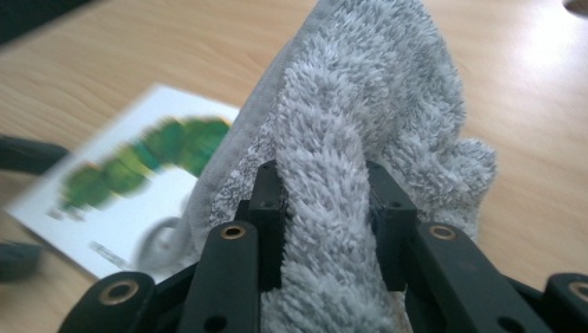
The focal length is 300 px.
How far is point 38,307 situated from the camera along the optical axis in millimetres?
154

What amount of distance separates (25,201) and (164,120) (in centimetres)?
9.4

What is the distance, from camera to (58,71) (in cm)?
31.0

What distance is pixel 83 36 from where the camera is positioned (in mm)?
357

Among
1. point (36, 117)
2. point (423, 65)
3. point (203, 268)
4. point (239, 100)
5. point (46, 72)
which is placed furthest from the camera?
point (46, 72)

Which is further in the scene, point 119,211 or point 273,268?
point 119,211

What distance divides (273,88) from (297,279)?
0.063m

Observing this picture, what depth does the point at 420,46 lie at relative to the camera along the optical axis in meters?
0.107

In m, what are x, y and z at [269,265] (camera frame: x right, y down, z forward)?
(-0.006, 0.024, 0.075)

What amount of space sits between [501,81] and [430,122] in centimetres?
15.3

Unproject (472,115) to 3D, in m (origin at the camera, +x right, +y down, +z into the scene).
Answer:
(0.119, -0.034, 0.198)

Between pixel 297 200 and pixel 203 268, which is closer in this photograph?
pixel 203 268

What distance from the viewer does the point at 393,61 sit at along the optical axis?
3.92 inches

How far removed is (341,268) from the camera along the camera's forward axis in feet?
0.236

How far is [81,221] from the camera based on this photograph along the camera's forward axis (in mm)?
165

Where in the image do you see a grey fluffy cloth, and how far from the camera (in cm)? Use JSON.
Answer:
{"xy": [361, 160], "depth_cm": 8.7}

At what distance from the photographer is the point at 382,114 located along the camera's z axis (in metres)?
0.100

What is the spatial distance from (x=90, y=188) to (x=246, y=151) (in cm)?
13.0
